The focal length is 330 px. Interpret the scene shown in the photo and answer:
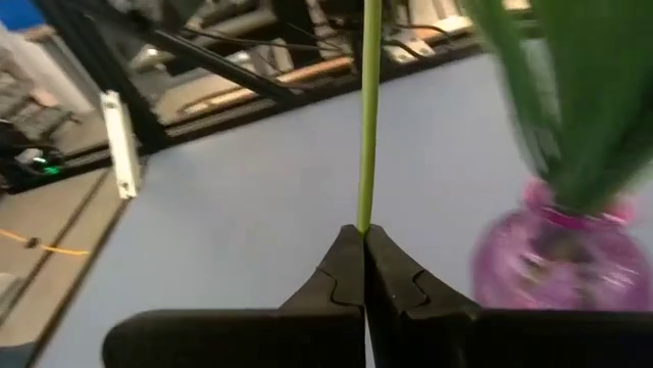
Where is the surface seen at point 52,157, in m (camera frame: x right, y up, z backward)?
(-0.480, 0.047, -0.560)

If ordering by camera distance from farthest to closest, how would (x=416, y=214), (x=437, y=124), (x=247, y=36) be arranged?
(x=247, y=36) > (x=437, y=124) > (x=416, y=214)

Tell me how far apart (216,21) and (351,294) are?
92.5 centimetres

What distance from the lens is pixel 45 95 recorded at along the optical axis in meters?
3.30

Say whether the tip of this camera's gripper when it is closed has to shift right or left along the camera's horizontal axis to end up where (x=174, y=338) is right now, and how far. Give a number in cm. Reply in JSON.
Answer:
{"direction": "left", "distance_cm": 2.7}

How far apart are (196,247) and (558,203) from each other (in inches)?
12.18

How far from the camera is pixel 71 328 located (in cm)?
29.2

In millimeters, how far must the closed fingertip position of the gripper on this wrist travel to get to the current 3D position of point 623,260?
89

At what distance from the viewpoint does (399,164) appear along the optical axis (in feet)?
1.10

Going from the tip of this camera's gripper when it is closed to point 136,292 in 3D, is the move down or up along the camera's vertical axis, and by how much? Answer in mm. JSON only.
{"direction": "down", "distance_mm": 82}

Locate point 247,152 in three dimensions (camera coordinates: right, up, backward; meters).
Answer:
(-0.110, 0.043, -0.436)

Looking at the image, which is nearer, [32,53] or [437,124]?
[437,124]

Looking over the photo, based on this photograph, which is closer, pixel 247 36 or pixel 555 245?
pixel 555 245

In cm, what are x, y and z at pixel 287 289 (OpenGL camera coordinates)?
(-3.5, -8.4, -26.3)

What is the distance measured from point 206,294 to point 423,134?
27.0 centimetres

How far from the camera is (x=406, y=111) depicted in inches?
15.89

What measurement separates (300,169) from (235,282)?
0.15m

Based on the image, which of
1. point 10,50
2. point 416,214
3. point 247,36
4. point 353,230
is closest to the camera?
point 353,230

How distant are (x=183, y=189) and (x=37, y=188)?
32.3 centimetres

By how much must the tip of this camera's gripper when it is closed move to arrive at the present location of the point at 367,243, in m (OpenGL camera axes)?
(0.000, 0.003, 0.020)

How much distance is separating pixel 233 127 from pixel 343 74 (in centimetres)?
18.5

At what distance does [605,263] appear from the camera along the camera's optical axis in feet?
0.36

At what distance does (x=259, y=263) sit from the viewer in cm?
29.1

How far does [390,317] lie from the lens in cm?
6.7

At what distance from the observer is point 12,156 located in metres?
0.51

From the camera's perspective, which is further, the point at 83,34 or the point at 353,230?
the point at 83,34

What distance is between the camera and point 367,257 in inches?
3.24
